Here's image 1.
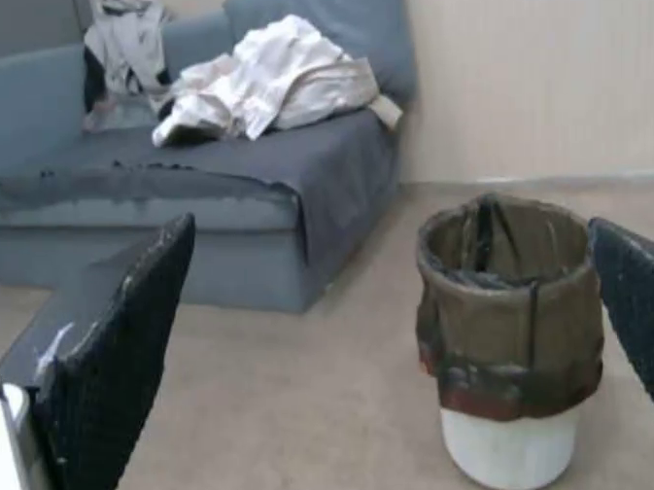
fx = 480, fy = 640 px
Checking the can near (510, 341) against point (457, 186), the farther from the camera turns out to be point (457, 186).
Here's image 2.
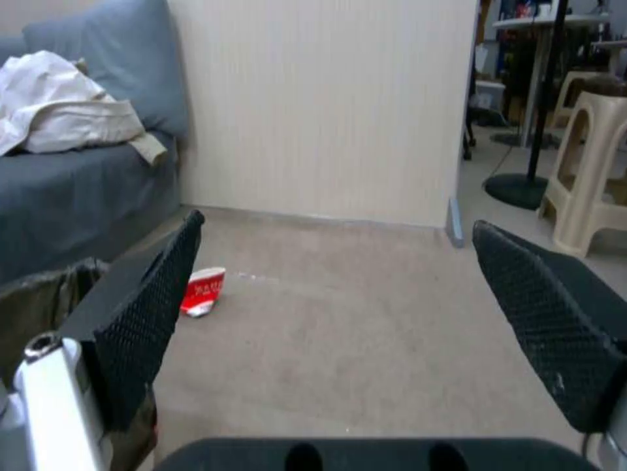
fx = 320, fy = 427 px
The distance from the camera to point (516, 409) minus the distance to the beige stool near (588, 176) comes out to -0.47 m.
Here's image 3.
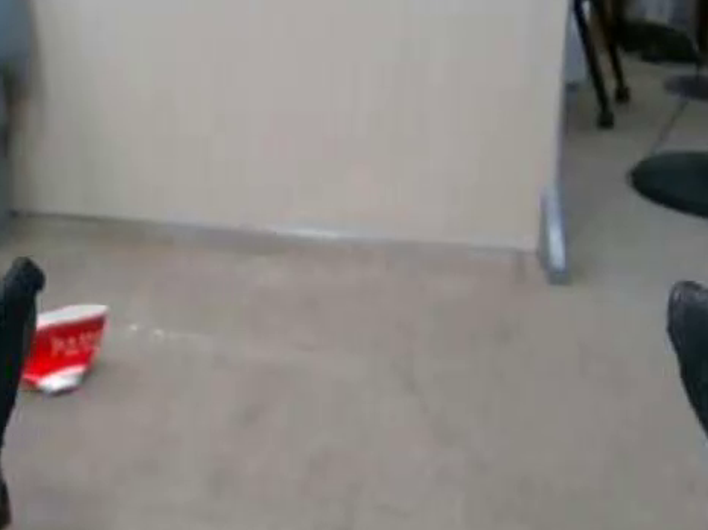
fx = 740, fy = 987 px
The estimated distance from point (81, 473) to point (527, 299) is 0.84 m.
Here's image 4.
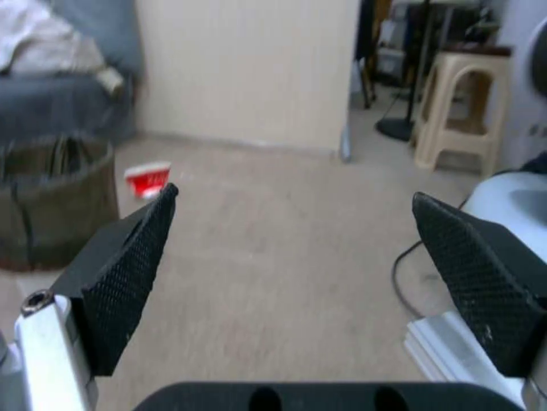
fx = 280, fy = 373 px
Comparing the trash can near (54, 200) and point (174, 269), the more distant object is point (174, 269).
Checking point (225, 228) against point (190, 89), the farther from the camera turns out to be point (190, 89).
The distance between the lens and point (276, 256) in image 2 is 1.15 m.
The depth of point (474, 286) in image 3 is 1.45 m.
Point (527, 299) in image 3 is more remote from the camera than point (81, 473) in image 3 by 0.48 m.
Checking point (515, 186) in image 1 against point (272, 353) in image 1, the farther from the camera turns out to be point (515, 186) in image 1.
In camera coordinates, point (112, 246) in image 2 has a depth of 1.09 m.
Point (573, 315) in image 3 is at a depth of 1.35 m.
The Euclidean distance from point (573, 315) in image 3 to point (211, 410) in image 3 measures 0.67 m.
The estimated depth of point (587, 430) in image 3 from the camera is 1.05 m.
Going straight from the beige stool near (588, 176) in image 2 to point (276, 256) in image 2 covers 1.13 m.
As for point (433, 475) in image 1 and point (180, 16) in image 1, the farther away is point (180, 16) in image 1.
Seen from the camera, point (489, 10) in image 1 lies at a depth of 1.52 m.
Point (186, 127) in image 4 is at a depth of 1.61 m.
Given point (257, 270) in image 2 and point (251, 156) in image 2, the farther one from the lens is point (251, 156) in image 2.
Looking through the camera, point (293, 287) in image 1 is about 1.15 m away.
